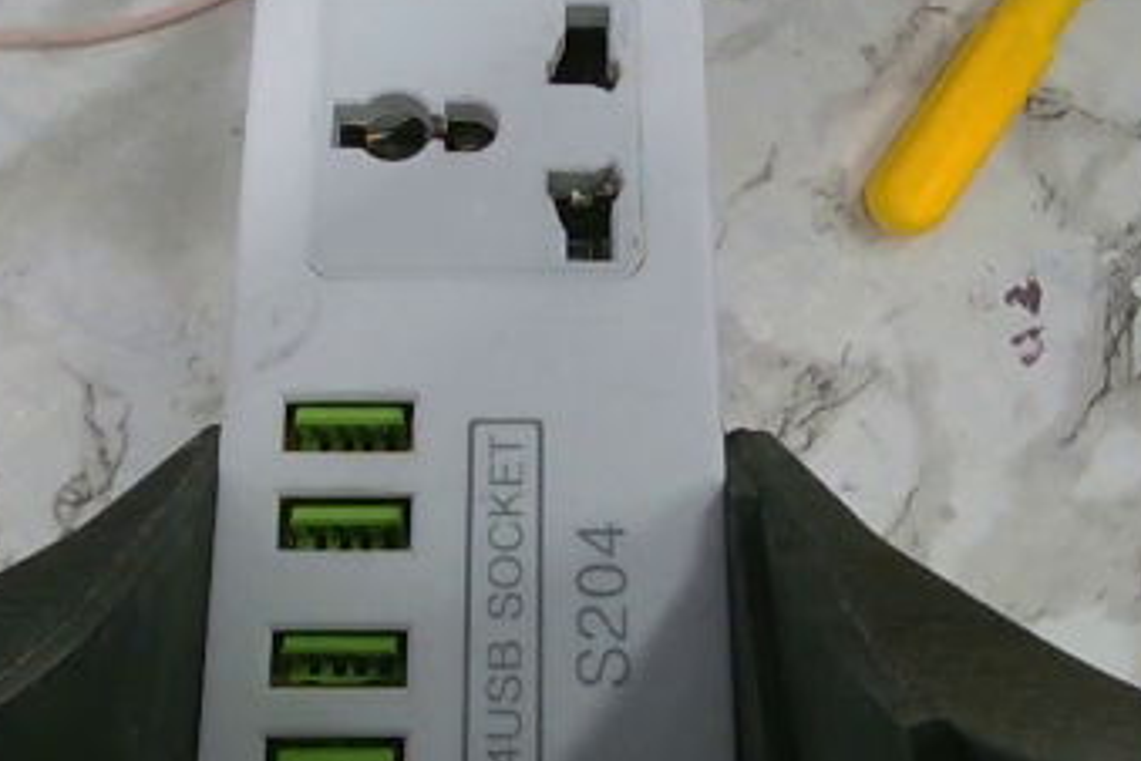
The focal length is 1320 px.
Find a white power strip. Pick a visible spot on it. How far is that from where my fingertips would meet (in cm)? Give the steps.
Where the fingertips would meet: pixel (492, 460), depth ≈ 14.9 cm
White power strip: pixel (469, 745), depth ≈ 11.8 cm
Forward = object depth − fingertip depth = 11.8 − 14.9 = -3.1 cm
Right of the fingertips ≈ -0.1 cm
Down from the fingertips ≈ 2.2 cm
Distance = √(forward² + right² + down²) = √((-3.1)² + (-0.1)² + 2.2²) = 3.8 cm
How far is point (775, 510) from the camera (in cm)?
11.7
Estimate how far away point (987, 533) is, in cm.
30.5
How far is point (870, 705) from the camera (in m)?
0.08
